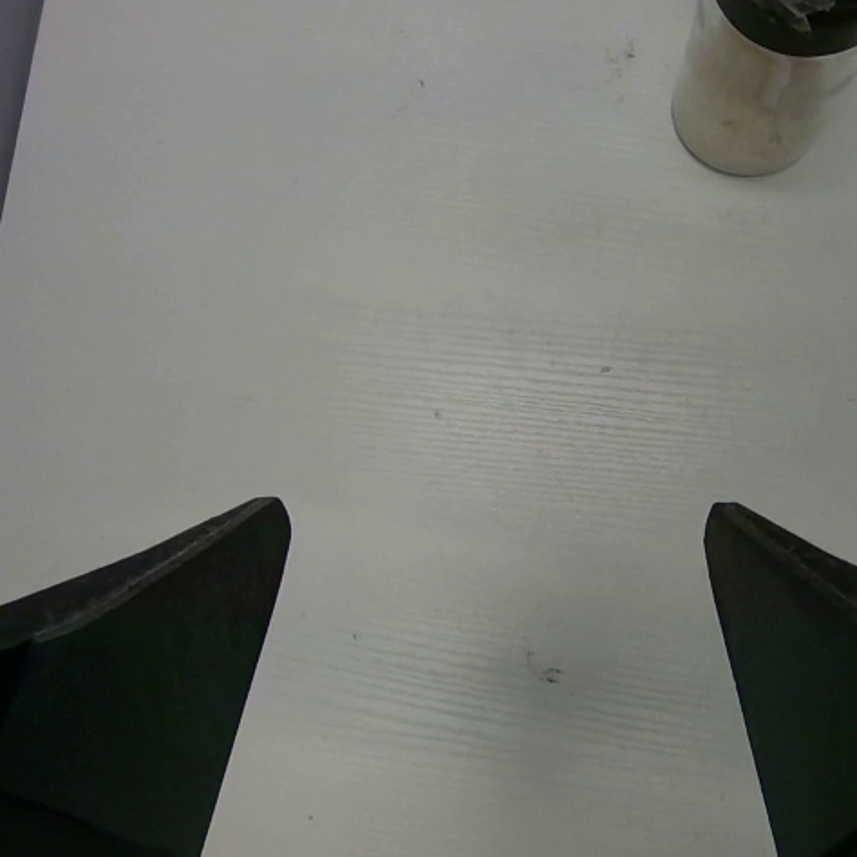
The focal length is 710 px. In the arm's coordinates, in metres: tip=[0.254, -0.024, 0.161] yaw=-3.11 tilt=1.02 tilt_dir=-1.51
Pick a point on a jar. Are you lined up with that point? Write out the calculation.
Jar: pixel (772, 53)
Going straight down, the gripper lands at: (527, 522)
Gap right in the image ≈ 0.083 m
Gap up in the image ≈ 0.146 m
Image right, in the arm's axes = (cos(yaw), sin(yaw)) = (cos(-3.11), sin(-3.11)) = (-1.000, -0.032)
Image up, in the arm's axes = (-sin(yaw), cos(yaw)) = (0.032, -1.000)
Move = gap right * image right + gap up * image up = 0.083 * (-1.000, -0.032) + 0.146 * (0.032, -1.000) = (-0.078, -0.149) m
Goal = tip + move = (0.254, -0.024) + (-0.078, -0.149) = (0.176, -0.173) m
Distance to move = sqrt((-0.078)^2 + (-0.149)^2) = 0.168 m
Lined up (within 0.02 m)? 0.168 >= 0.02, so no
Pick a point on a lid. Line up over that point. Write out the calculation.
Lid: pixel (785, 20)
Going straight down, the gripper lands at: (527, 522)
Gap right in the image ≈ 0.083 m
Gap up in the image ≈ 0.147 m
Image right, in the arm's axes = (cos(yaw), sin(yaw)) = (cos(-3.11), sin(-3.11)) = (-1.000, -0.032)
Image up, in the arm's axes = (-sin(yaw), cos(yaw)) = (0.032, -1.000)
Move = gap right * image right + gap up * image up = 0.083 * (-1.000, -0.032) + 0.147 * (0.032, -1.000) = (-0.078, -0.150) m
Goal = tip + move = (0.254, -0.024) + (-0.078, -0.150) = (0.176, -0.174) m
Distance to move = sqrt((-0.078)^2 + (-0.150)^2) = 0.169 m
Already lined up (within 0.02 m)? 0.169 >= 0.02, so no
